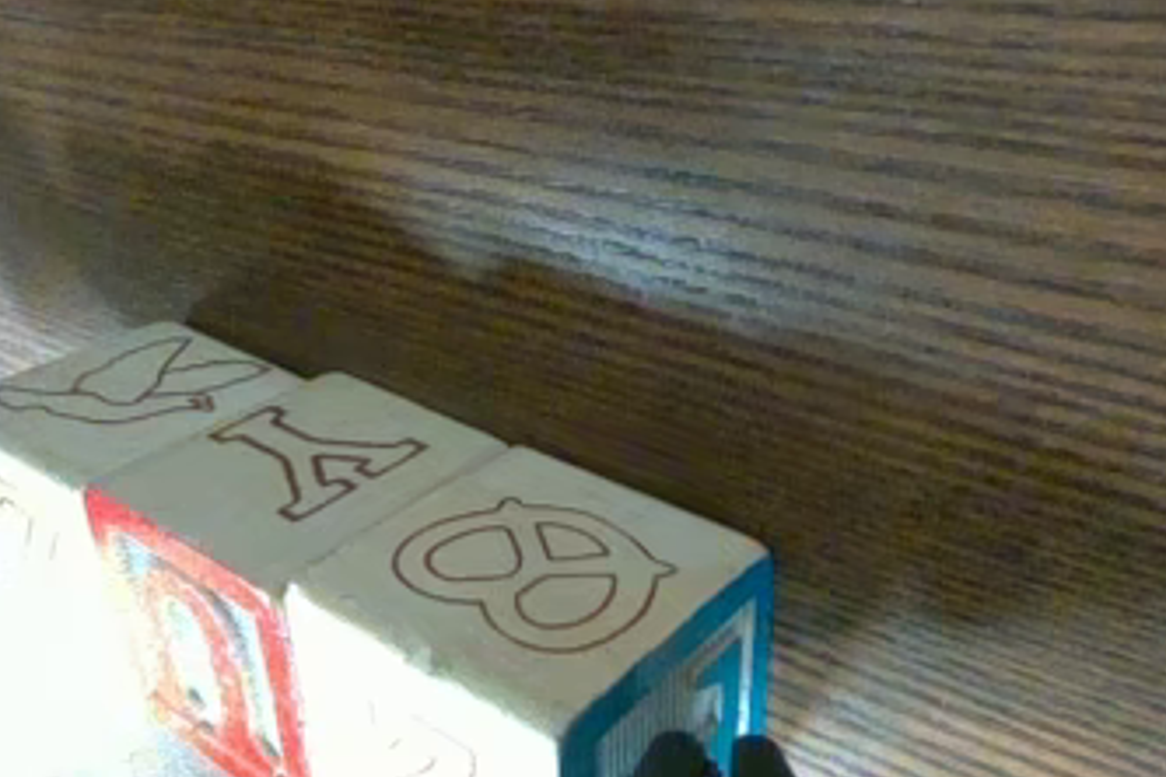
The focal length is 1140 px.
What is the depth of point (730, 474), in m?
0.103
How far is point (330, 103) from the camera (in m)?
0.115
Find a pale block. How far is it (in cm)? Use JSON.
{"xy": [232, 505], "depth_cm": 10.8}
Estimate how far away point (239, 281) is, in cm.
13.7
